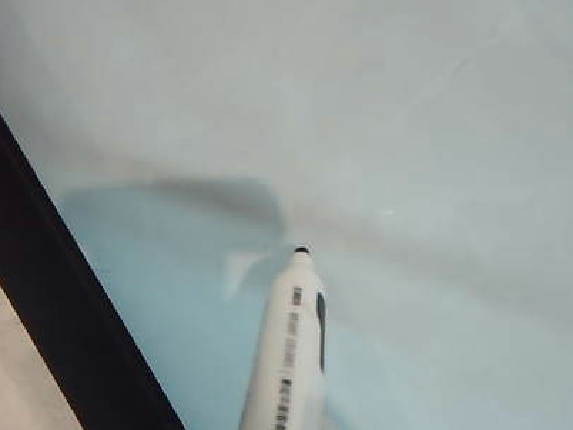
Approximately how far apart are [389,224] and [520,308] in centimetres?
4.1

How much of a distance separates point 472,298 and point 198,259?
0.112m

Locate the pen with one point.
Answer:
[280,417]

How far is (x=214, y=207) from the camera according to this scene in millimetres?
226

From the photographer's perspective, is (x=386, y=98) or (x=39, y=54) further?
(x=39, y=54)

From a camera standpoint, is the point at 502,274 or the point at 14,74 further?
the point at 14,74

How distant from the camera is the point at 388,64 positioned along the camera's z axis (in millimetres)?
161

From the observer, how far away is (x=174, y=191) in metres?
0.239

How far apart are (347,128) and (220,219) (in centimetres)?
6.9

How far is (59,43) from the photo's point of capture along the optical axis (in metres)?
0.258

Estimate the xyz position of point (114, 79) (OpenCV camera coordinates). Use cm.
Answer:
(-6.2, -5.0, 24.1)

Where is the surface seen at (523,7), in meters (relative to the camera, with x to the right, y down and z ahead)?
(0.050, -0.044, 0.134)

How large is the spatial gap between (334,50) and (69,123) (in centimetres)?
14.4

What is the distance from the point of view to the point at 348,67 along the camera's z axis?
0.170m

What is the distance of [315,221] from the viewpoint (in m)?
0.196

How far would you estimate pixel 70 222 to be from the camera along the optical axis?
30.0cm

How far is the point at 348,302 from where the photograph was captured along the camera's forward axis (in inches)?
7.76

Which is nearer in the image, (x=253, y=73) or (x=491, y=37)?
(x=491, y=37)
